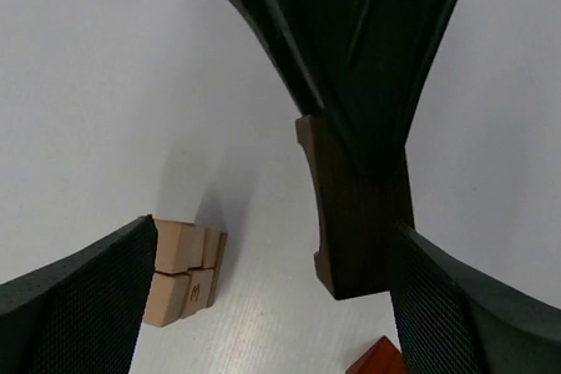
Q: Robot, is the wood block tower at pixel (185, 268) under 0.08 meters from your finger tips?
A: no
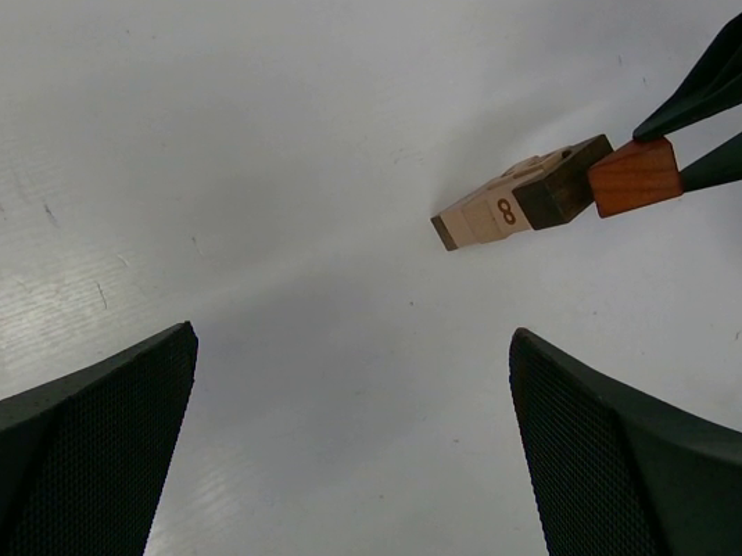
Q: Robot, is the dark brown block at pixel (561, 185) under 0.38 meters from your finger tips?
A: yes
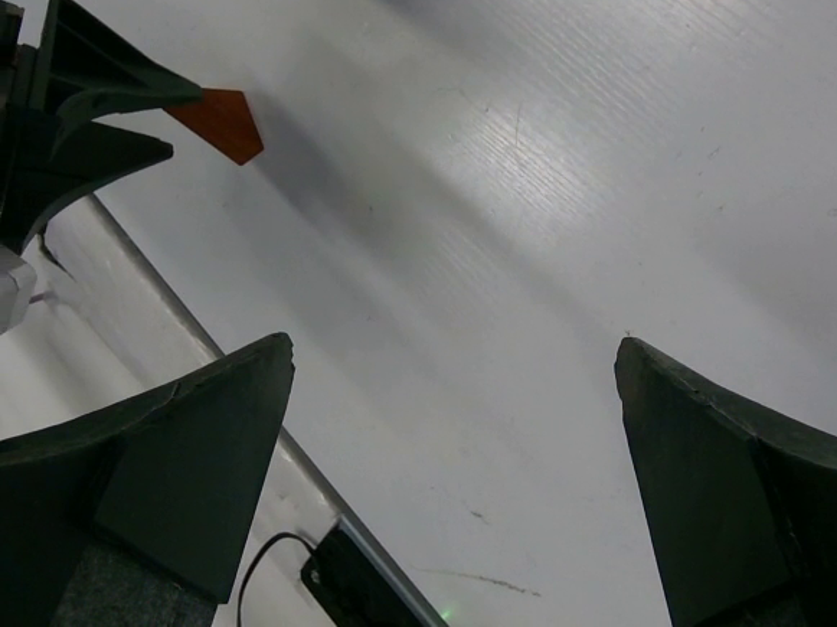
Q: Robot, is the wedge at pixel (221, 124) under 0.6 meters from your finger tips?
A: yes
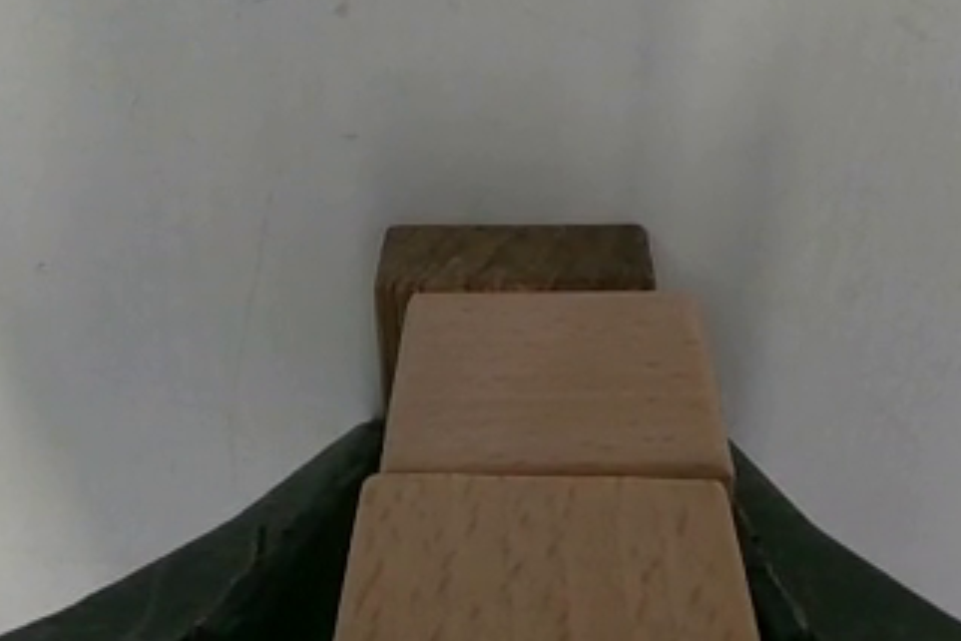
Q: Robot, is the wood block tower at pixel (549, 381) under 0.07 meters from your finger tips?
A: yes
